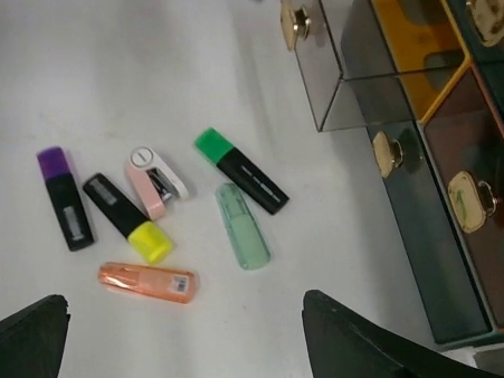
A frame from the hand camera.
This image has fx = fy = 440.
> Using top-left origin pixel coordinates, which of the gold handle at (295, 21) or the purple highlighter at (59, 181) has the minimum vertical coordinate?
the gold handle
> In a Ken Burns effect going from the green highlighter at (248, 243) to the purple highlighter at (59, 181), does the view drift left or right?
left
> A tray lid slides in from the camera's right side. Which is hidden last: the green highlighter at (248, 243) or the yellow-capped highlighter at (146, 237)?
the yellow-capped highlighter
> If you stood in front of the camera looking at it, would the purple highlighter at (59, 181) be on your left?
no
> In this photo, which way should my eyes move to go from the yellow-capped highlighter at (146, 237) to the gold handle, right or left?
right
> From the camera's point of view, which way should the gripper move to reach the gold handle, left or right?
right
